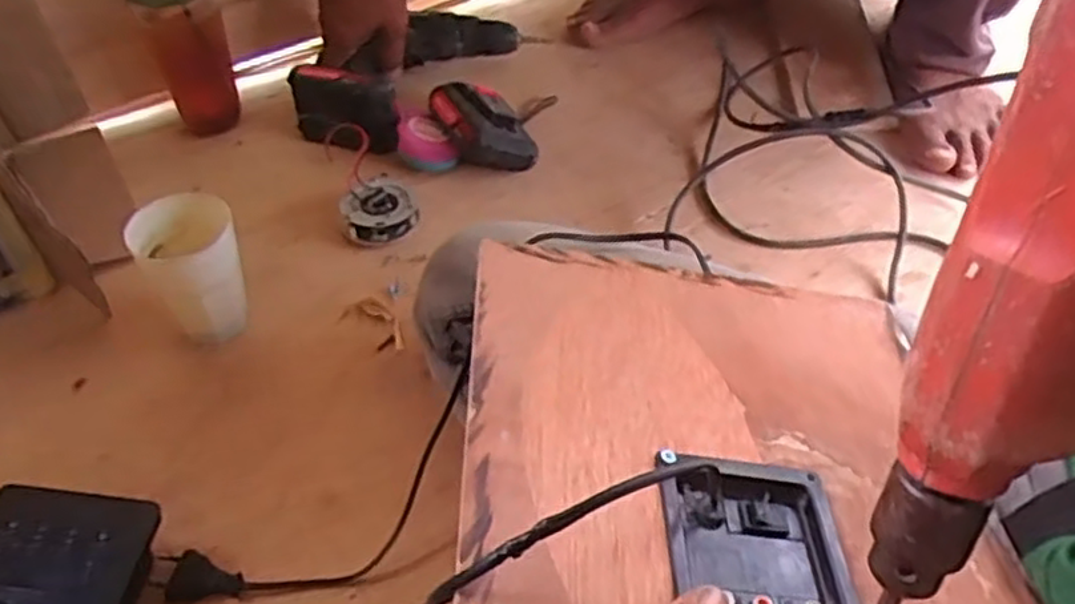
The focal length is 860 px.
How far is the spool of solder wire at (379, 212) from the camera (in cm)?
77.5
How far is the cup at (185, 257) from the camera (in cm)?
66.5
